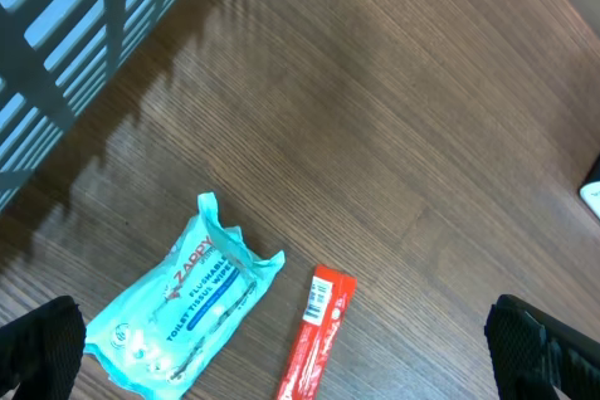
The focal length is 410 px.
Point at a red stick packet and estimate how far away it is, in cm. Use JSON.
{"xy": [332, 284], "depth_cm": 31.0}
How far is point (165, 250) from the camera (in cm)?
28.0
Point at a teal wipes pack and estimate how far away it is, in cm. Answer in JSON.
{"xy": [156, 336], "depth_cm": 24.4}
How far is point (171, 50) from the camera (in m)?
0.289
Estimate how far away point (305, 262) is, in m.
0.312
